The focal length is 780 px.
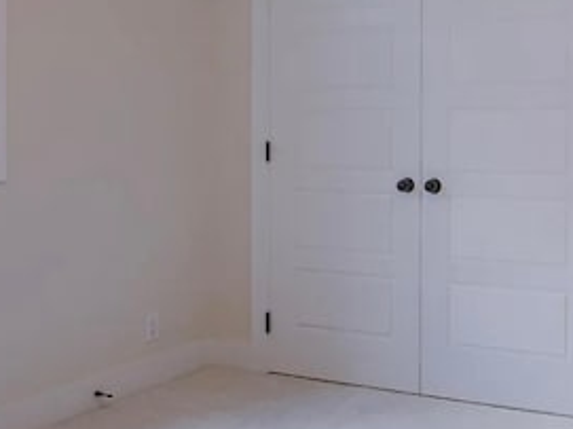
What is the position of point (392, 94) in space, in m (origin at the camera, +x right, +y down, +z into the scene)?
(0.45, -0.52, 3.28)

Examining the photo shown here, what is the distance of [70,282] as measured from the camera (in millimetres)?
3241

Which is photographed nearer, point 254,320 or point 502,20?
point 502,20

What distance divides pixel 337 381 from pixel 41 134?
1.61 meters

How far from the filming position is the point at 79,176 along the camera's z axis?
3240 mm

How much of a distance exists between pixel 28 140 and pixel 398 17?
1517 mm

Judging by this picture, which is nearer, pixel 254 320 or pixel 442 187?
pixel 442 187

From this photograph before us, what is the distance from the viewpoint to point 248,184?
3776mm

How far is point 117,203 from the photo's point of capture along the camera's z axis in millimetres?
3423

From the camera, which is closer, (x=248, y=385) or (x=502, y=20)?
(x=502, y=20)

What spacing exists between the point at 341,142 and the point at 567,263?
1.12 meters

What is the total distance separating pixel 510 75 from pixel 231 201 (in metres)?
1.51

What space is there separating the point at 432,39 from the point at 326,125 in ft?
2.08

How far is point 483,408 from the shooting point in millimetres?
3096

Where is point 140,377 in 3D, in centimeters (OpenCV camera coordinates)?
(-60, 68, 356)

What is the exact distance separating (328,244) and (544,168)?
106 centimetres

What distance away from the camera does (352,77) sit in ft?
11.1

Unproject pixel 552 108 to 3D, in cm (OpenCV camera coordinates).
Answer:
(103, -41, 289)

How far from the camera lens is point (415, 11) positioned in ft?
10.4

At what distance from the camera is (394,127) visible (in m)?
3.29

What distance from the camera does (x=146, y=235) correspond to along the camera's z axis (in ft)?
11.8
